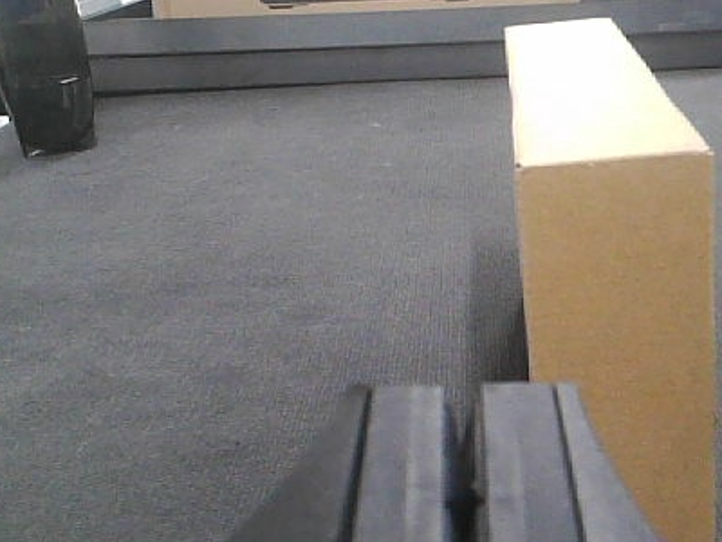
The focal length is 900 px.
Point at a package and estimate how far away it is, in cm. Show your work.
Position in the image: (612, 172)
Opposite edges: (525, 312), (711, 299)
Size in pixels = sqrt((711 - 525)^2 + (312 - 299)^2) = 186 px
Actual size: about 5.2 cm
Distance = focal length * actual size / size in pixels = 900 * 5.2 / 186 = 25.2 cm
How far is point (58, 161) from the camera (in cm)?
79.1
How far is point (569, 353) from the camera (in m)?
0.261
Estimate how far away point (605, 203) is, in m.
0.244
